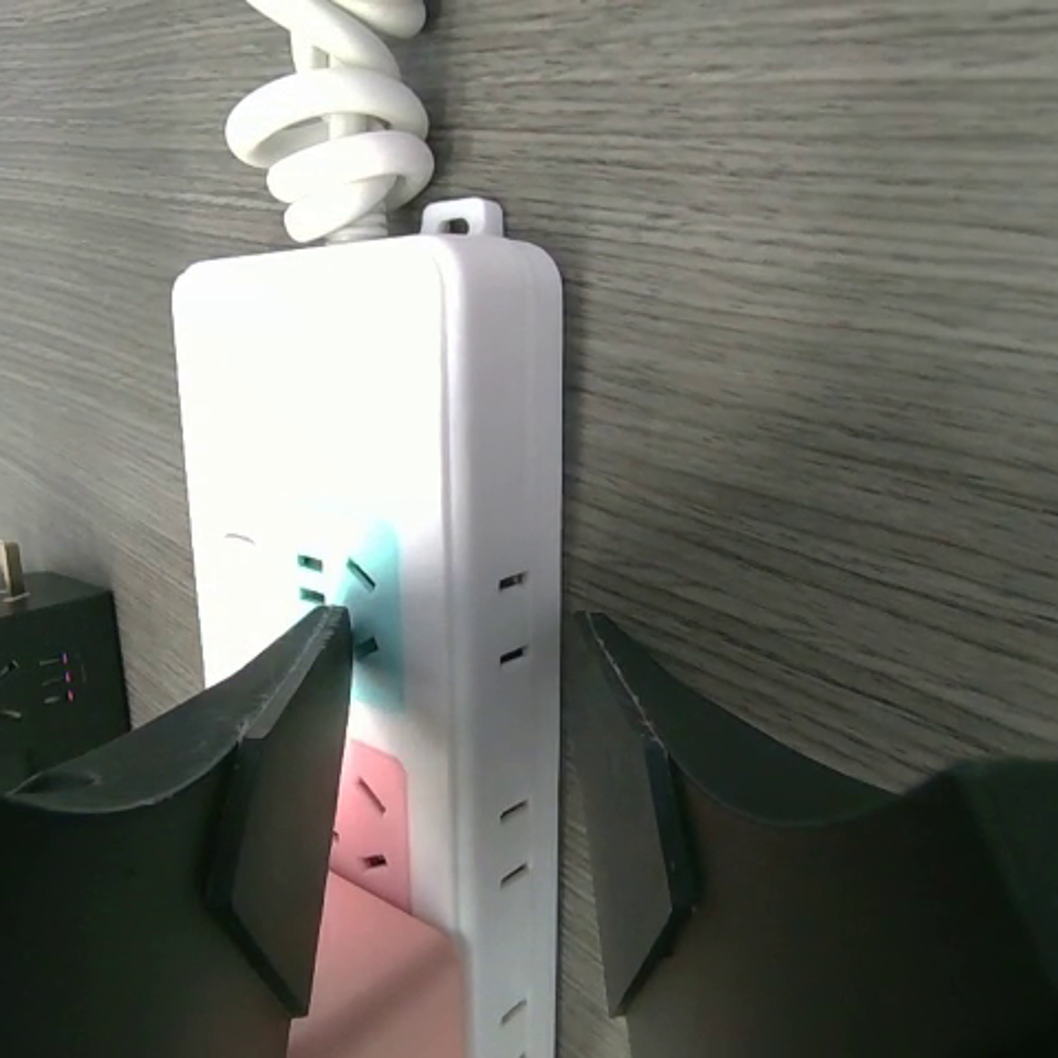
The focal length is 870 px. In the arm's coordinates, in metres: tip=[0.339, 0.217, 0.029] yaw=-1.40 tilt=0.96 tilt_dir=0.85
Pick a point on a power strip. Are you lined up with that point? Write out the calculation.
Power strip: at (373, 384)
Going straight down, the gripper lands at: (461, 632)
Offset right in the picture ≈ -0.005 m
Offset up in the picture ≈ 0.042 m
Picture right, in the arm's axes = (cos(yaw), sin(yaw)) = (cos(-1.40), sin(-1.40)) = (0.170, -0.985)
Picture up, in the arm's axes = (-sin(yaw), cos(yaw)) = (0.985, 0.170)
Move = offset right · picture right + offset up · picture up = -0.005 · (0.170, -0.985) + 0.042 · (0.985, 0.170) = (0.041, 0.012) m
Target = tip + move = (0.339, 0.217) + (0.041, 0.012) = (0.380, 0.229) m
Distance to move = √(0.041² + 0.012²) = 0.043 m
Lined up (within 0.02 m)? 0.043 ≥ 0.02, so no
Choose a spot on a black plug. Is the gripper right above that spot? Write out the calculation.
Black plug: at (1, 682)
Going straight down, the gripper lands at: (461, 632)
Offset right in the picture ≈ -0.175 m
Offset up in the picture ≈ -0.050 m
Picture right, in the arm's axes = (cos(yaw), sin(yaw)) = (cos(-1.40), sin(-1.40)) = (0.170, -0.985)
Picture up, in the arm's axes = (-sin(yaw), cos(yaw)) = (0.985, 0.170)
Move = offset right · picture right + offset up · picture up = -0.175 · (0.170, -0.985) + (-0.050) · (0.985, 0.170) = (-0.079, 0.164) m
Target = tip + move = (0.339, 0.217) + (-0.079, 0.164) = (0.260, 0.381) m
Distance to move = √((-0.079)² + 0.164²) = 0.182 m
Lined up (within 0.02 m)? 0.182 ≥ 0.02, so no
